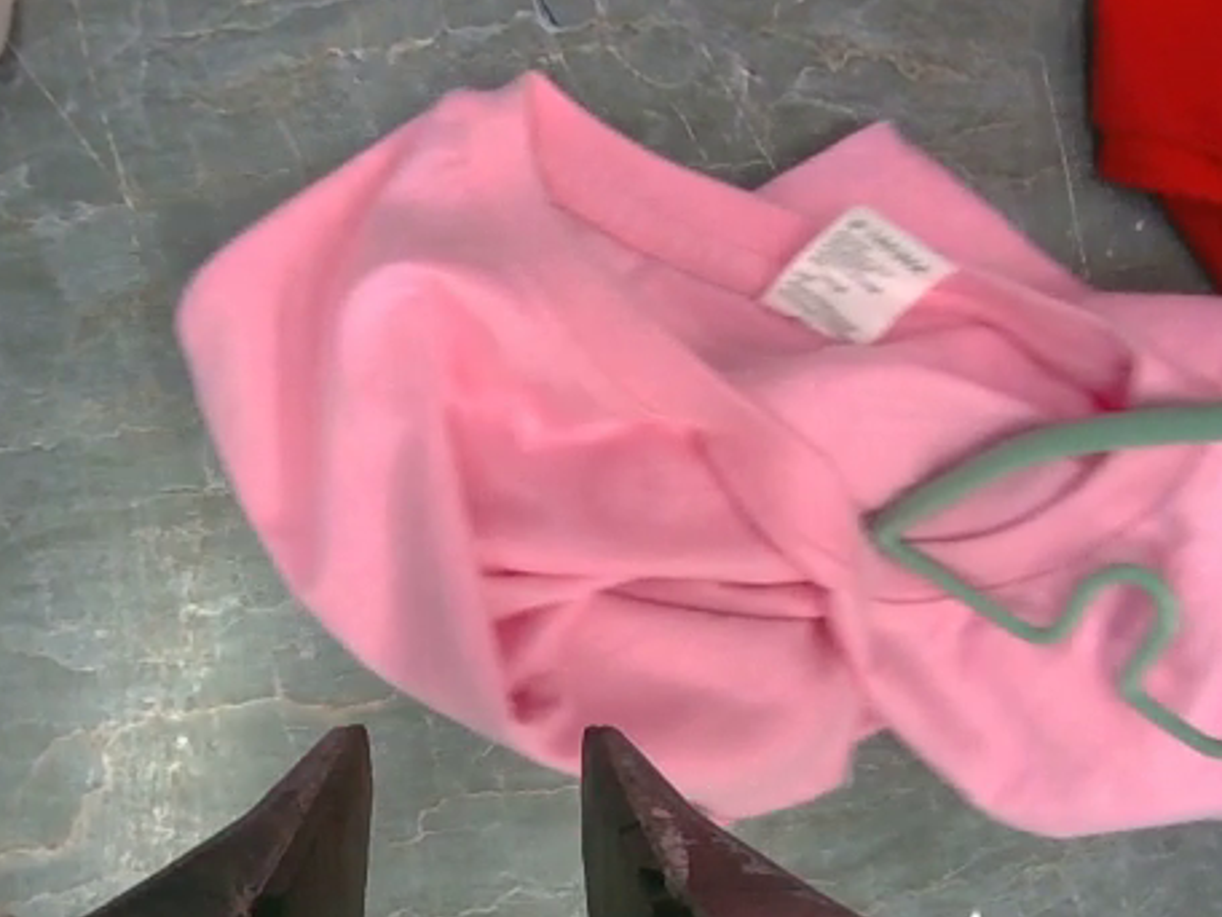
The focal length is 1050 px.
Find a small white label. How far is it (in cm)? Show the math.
Location: (866, 269)
Edge pixels: (813, 326), (906, 233)
Size in pixels = √((906 − 813)² + (326 − 233)²) = 132 px
Actual size ≈ 3.3 cm
Depth = focal length × actual size / size in pixels = 1050 × 3.3 / 132 = 26.2 cm
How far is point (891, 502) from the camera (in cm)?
27.2
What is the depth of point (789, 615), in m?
0.275
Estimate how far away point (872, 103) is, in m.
0.305
